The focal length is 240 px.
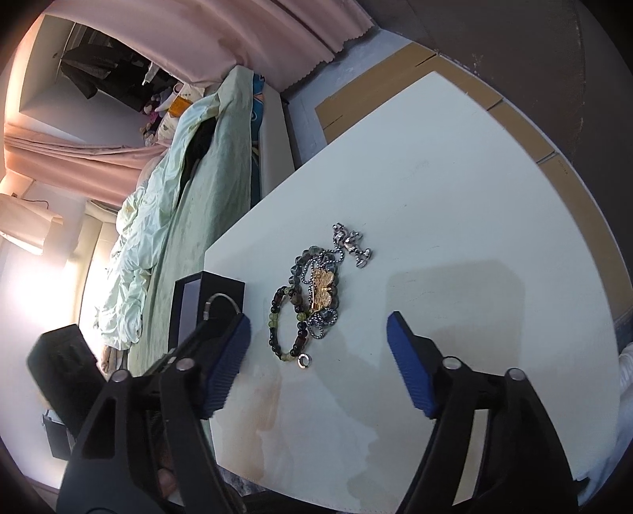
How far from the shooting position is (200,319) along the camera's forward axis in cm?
24.1

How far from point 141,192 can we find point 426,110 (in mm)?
1584

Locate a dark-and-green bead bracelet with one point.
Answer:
(287, 320)

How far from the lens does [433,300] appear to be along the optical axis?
0.146 metres

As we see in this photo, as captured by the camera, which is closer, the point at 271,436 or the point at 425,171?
the point at 425,171

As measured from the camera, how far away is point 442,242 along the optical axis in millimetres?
152

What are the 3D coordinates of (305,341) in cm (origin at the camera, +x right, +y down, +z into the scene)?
(-1.1, 7.8, 20.7)

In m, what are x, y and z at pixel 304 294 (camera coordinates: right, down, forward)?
(-0.013, 0.038, 0.225)

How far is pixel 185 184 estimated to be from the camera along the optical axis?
27.49 inches

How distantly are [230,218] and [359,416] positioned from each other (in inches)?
19.03

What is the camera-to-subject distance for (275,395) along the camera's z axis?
214mm

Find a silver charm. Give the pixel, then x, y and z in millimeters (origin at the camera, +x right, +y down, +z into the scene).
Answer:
[352,245], at (28, -7, 196)

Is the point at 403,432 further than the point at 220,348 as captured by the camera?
Yes

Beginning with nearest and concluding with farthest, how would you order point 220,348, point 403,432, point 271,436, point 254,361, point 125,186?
point 220,348
point 403,432
point 271,436
point 254,361
point 125,186

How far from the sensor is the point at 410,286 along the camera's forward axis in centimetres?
16.0

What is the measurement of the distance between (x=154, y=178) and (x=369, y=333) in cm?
139.6

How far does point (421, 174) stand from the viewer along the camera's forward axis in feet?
0.575

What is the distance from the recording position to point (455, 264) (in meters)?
0.142

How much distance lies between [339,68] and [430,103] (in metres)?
1.404
